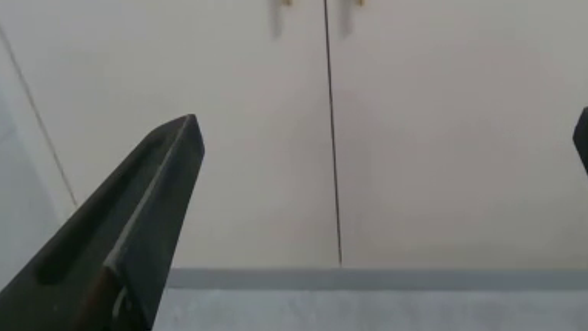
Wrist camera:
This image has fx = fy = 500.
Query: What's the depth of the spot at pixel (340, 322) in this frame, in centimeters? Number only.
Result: 90.7
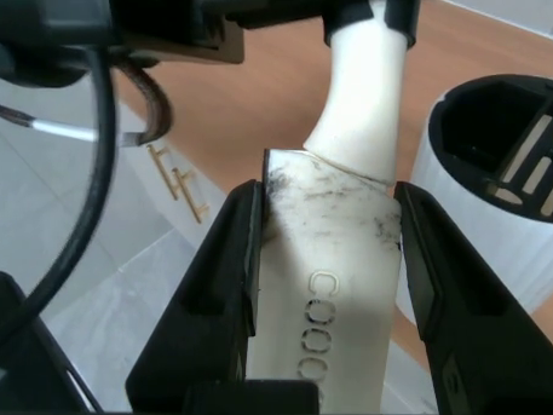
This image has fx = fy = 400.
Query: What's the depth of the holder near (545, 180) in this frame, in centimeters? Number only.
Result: 24.4
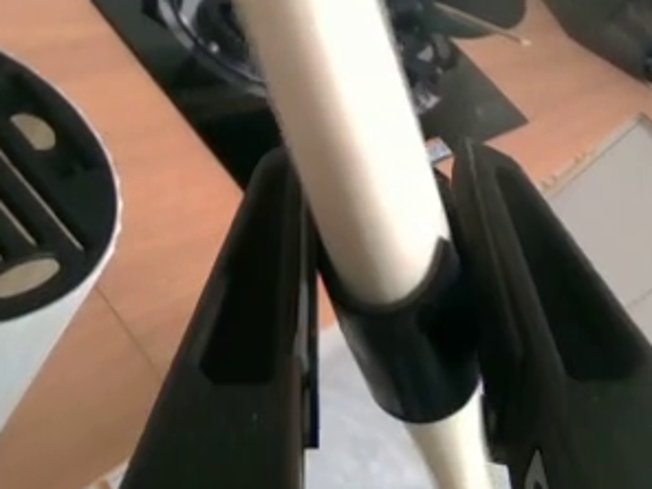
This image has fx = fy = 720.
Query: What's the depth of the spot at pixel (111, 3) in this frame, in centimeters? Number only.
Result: 71.8
